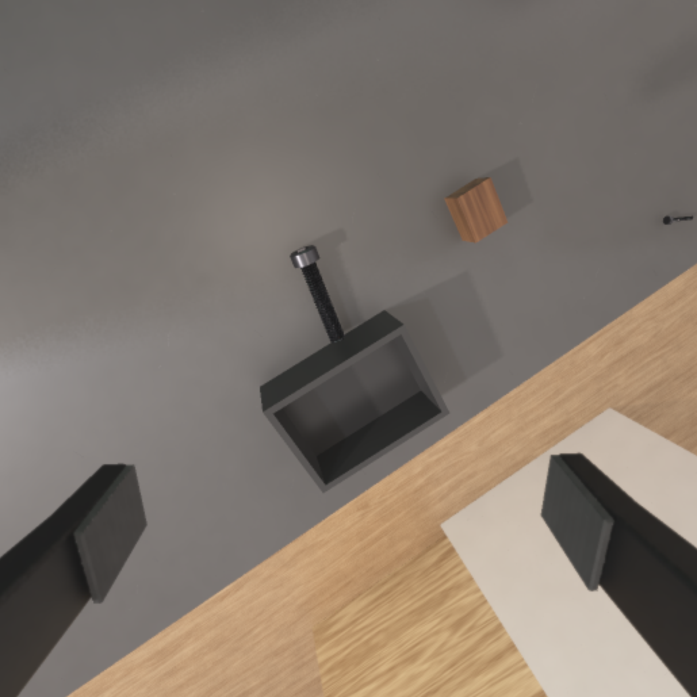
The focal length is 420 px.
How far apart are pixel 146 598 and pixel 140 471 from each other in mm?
122

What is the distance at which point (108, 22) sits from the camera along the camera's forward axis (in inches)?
8.90

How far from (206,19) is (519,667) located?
5.040ft

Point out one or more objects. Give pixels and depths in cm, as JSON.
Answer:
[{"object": "block", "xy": [477, 210], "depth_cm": 29.2}, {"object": "bolt", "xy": [318, 290], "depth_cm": 28.8}, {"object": "tray", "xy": [353, 401], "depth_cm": 33.5}]

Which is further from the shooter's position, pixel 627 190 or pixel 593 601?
pixel 593 601

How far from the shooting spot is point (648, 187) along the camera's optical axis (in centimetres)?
34.1

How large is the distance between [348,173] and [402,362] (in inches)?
5.68

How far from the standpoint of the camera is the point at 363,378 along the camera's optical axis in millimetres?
331

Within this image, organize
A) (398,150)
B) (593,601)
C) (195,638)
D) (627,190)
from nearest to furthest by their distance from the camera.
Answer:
(398,150)
(627,190)
(593,601)
(195,638)

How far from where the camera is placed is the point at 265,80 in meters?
0.253

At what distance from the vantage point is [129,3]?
0.226 meters

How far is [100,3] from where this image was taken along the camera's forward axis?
22.3cm

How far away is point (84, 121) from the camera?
237 millimetres

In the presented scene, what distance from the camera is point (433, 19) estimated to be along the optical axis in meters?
0.264

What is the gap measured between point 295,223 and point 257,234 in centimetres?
2.6

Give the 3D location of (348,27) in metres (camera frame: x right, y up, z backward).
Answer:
(0.000, 0.195, -0.255)

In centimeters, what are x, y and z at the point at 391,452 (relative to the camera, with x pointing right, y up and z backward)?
(3.7, -8.8, -36.4)
